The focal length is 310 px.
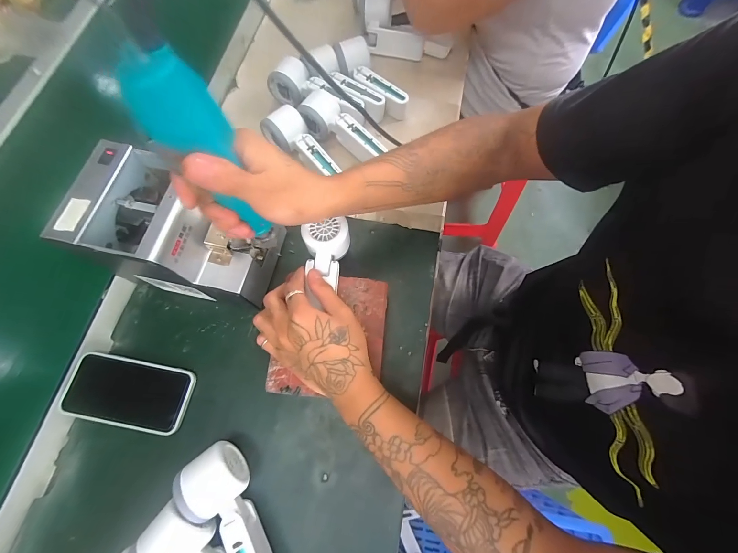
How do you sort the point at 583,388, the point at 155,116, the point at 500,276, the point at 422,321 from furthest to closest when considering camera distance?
the point at 500,276 > the point at 422,321 > the point at 583,388 > the point at 155,116

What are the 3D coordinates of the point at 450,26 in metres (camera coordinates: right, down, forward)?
(0.135, -0.413, 0.512)

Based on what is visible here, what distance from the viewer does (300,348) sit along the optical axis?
0.309 m

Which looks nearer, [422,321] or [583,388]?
[583,388]

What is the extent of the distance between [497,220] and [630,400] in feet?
3.011

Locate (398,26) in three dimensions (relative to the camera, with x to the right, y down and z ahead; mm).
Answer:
(57, -480, 595)

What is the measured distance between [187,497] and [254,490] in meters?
0.071

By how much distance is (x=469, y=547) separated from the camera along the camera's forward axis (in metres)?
0.264

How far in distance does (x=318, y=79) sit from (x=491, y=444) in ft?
2.127

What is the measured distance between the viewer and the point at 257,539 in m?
0.318

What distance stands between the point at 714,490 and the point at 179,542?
1.416ft

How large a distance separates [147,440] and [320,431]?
202 mm

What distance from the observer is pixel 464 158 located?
1.131 ft

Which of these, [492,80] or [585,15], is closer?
[585,15]

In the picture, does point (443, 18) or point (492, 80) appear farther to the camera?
point (492, 80)

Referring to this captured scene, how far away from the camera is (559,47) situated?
1.807 ft

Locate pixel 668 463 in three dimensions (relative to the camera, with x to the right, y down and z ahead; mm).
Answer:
(209, 131, 217)

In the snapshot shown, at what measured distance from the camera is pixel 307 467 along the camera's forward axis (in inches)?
14.43

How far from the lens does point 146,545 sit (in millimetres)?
293

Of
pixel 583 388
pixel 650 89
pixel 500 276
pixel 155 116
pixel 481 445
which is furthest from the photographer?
pixel 500 276

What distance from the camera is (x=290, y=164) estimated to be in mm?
272

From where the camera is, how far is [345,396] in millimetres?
310

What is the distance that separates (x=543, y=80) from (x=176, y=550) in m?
0.879
